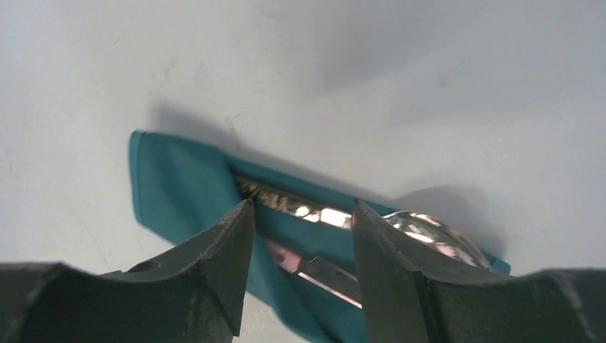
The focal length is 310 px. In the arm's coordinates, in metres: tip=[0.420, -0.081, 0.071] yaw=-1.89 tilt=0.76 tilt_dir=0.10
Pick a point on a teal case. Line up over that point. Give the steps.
Teal case: pixel (186, 193)
Spot straight below the gripper: (335, 180)
Gap right in the image ~ -0.098 m
Gap up in the image ~ -0.011 m
Image right, in the arm's axes = (cos(yaw), sin(yaw)) = (cos(-1.89), sin(-1.89)) = (-0.314, -0.949)
Image up, in the arm's axes = (-sin(yaw), cos(yaw)) = (0.949, -0.314)
Move = gap right * image right + gap up * image up = -0.098 * (-0.314, -0.949) + (-0.011) * (0.949, -0.314) = (0.020, 0.096) m
New position = tip + move = (0.420, -0.081) + (0.020, 0.096) = (0.440, 0.015) m
Distance to move = sqrt(0.020**2 + 0.096**2) = 0.098 m
Lined up already (within 0.02 m)? 0.098 >= 0.02, so no
